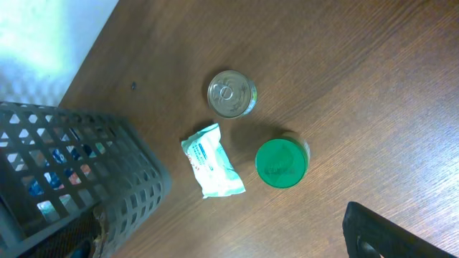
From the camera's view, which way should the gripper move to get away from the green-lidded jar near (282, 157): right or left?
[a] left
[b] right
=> [a]
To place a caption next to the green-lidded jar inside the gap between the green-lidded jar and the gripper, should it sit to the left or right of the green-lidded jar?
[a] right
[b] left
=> [b]
